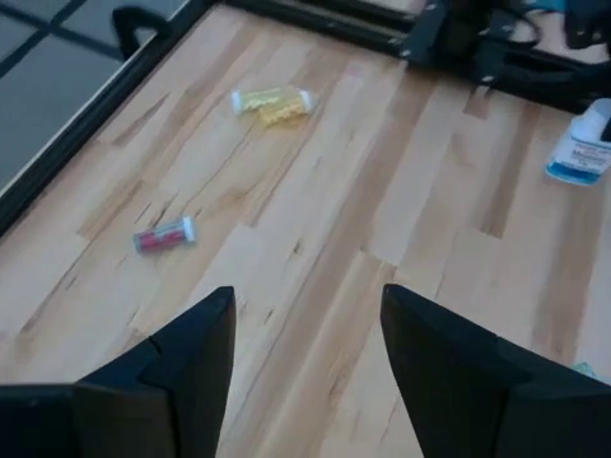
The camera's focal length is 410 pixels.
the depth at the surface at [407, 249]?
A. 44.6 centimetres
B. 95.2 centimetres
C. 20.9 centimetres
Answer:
A. 44.6 centimetres
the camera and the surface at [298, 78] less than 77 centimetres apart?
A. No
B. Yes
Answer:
B. Yes
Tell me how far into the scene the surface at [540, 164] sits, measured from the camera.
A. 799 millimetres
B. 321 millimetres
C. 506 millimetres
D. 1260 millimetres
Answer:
C. 506 millimetres
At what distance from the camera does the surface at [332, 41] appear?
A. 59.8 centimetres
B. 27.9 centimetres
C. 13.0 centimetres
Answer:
A. 59.8 centimetres
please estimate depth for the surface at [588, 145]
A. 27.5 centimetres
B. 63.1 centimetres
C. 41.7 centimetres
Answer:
C. 41.7 centimetres
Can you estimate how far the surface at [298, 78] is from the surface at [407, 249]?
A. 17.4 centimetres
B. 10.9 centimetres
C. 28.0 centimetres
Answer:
C. 28.0 centimetres
